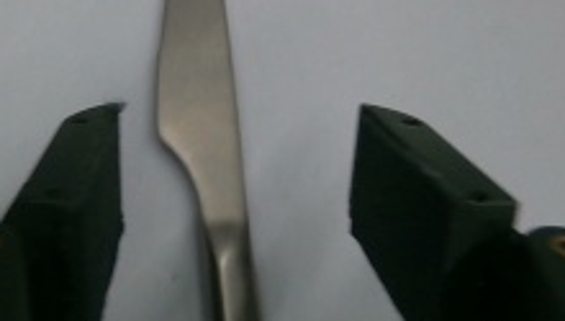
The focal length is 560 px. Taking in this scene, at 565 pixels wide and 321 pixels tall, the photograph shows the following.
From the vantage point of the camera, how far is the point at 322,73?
0.160 m

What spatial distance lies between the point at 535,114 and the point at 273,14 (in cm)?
7.8

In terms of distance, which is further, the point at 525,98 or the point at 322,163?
the point at 525,98

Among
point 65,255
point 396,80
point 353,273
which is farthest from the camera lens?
point 396,80

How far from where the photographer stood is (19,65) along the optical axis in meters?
0.144

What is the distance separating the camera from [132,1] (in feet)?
0.528

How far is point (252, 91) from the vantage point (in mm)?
154

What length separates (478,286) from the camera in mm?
79

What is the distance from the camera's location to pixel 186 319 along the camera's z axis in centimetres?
12.3

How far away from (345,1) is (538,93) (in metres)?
0.060

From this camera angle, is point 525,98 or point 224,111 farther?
point 525,98

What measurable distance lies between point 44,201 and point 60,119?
0.255 ft

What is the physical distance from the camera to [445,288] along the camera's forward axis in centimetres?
7.9

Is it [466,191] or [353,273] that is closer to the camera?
[466,191]

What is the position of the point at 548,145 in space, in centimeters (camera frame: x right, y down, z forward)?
(7.0, -0.5, 16.2)

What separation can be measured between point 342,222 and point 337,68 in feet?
0.153

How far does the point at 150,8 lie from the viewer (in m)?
0.161

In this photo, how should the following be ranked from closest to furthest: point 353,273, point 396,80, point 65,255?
point 65,255, point 353,273, point 396,80

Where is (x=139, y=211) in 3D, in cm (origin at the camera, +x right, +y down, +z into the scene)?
(-3.4, 1.2, 13.2)

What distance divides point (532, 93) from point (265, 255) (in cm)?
9.3

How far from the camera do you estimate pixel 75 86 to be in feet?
0.473

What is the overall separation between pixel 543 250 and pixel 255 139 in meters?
0.085

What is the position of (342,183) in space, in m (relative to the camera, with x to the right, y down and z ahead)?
(0.014, 0.005, 0.146)
